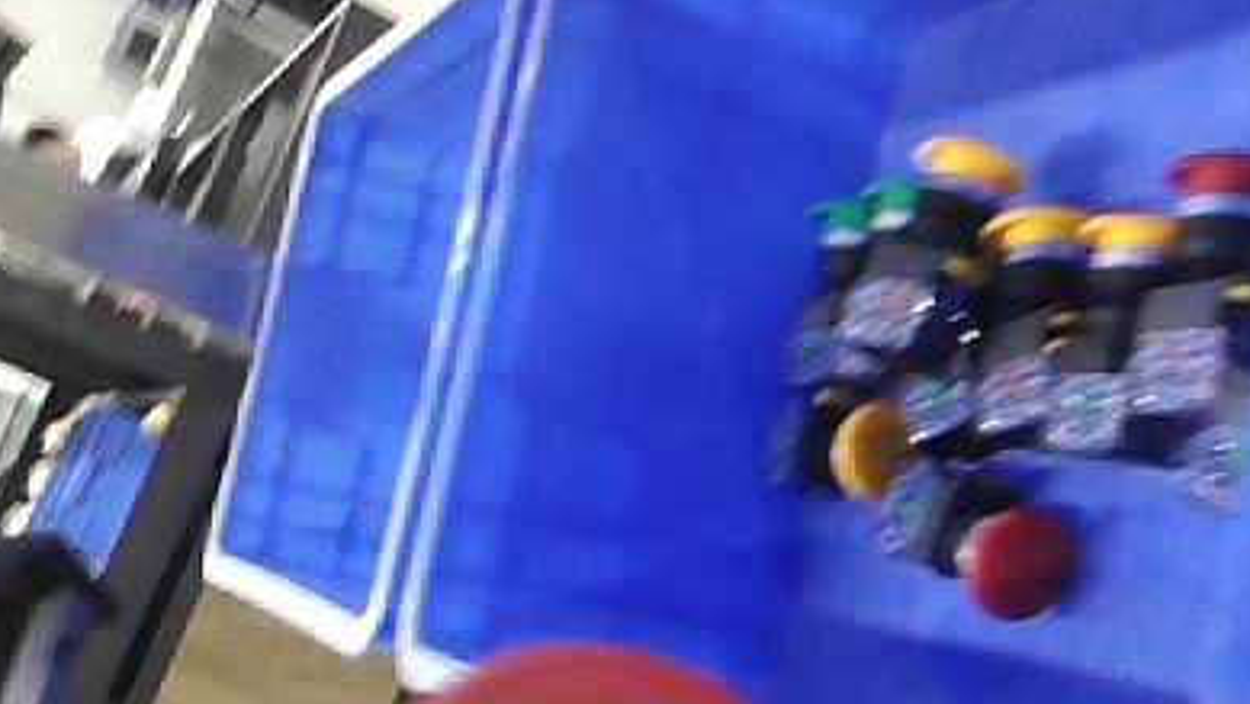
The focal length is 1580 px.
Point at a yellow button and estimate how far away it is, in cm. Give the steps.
Pixel: (869, 448)
Endpoints: (869, 403), (869, 496)
Apparent size = 496 - 403 = 93 px
Real size ≈ 3.5 cm
Distance from the camera = focal length × real size / apparent size = 1580 × 3.5 / 93 = 59.5 cm
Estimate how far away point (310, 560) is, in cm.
103.8
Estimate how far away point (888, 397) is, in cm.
60.3
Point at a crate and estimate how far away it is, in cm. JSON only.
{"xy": [396, 159], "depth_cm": 103.5}
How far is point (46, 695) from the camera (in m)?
0.22
